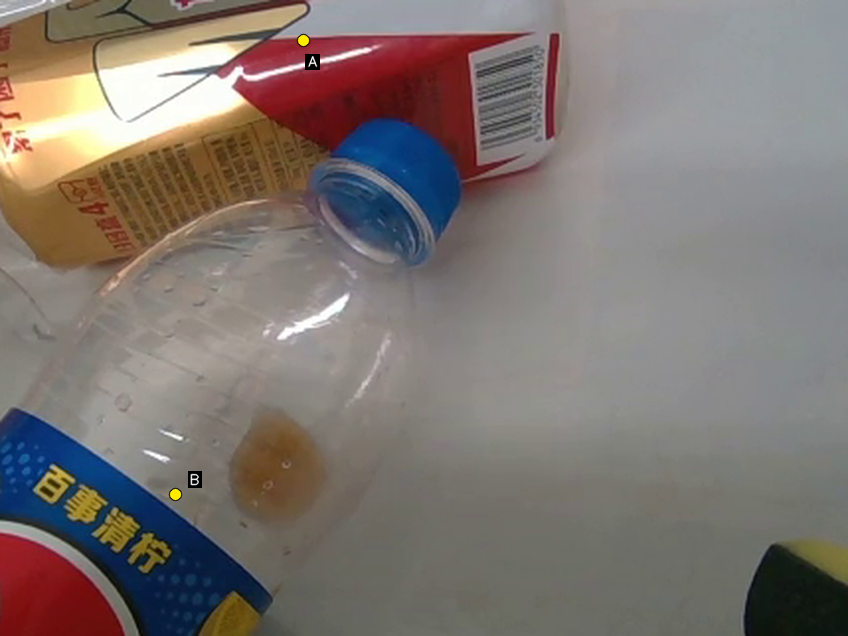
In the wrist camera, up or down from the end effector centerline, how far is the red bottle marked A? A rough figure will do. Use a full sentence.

In tool coordinates, the vertical delta from the gripper's pointing axis to the red bottle marked A is 46 millimeters up.

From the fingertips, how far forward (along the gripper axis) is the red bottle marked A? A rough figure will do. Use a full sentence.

Along the gripper's pointing direction, the red bottle marked A lies ahead of the fingertips by 108 millimeters.

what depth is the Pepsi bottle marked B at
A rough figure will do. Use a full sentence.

The distance between the lens and the Pepsi bottle marked B is 120 millimeters.

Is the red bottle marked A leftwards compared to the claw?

yes

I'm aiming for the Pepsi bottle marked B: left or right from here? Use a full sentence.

The lateral correction needed for the Pepsi bottle marked B is to the left.

